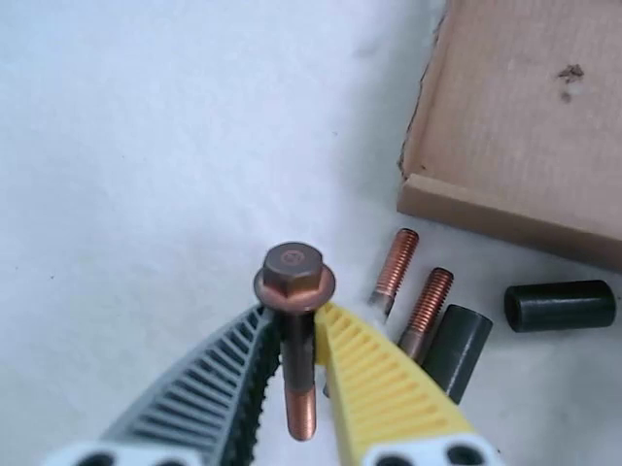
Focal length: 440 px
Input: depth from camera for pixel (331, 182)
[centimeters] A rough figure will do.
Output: Roughly 20 cm from the viewpoint.
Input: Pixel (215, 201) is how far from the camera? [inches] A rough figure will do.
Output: Its depth is about 8 in.
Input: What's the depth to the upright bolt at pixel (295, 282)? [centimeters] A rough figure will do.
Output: 11 cm.
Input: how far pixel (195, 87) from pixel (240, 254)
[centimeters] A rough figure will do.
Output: Just about 9 cm.
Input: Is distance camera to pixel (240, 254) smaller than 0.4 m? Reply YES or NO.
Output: YES
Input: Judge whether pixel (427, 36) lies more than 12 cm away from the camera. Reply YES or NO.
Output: YES
